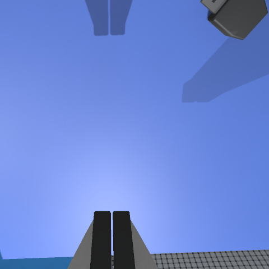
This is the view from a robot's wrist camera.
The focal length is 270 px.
i need the depth for the plug
Tell me briefly.
0.127m from the camera.
Give the horizontal offset in the image from the fingertips to the plug. Tell me briefly.
Approximately 0.056m right.
